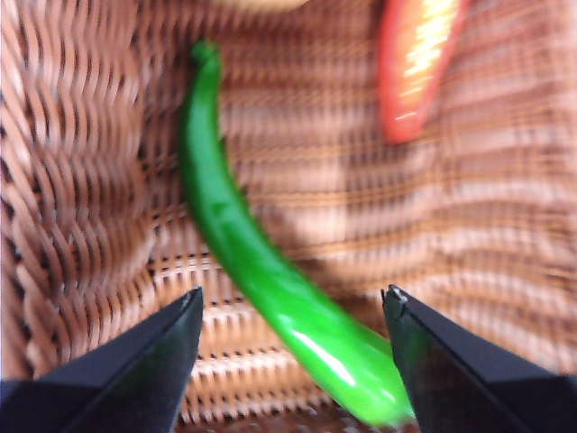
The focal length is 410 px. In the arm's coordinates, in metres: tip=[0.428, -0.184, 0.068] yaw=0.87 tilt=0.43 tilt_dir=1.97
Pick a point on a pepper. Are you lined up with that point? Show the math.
Pepper: pixel (261, 271)
Spot straight below the gripper: (285, 290)
Gap right in the image ≈ -0.009 m
Gap up in the image ≈ 0.007 m
Image right, in the arm's axes = (cos(yaw), sin(yaw)) = (cos(0.87), sin(0.87)) = (0.645, 0.764)
Image up, in the arm's axes = (-sin(yaw), cos(yaw)) = (-0.764, 0.645)
Move = gap right * image right + gap up * image up = -0.009 * (0.645, 0.764) + 0.007 * (-0.764, 0.645) = (-0.011, -0.002) m
Target = tip + move = (0.428, -0.184) + (-0.011, -0.002) = (0.417, -0.186) m
Distance to move = sqrt((-0.011)^2 + (-0.002)^2) = 0.011 m
Lined up (within 0.02 m)? 0.011 < 0.02, so yes
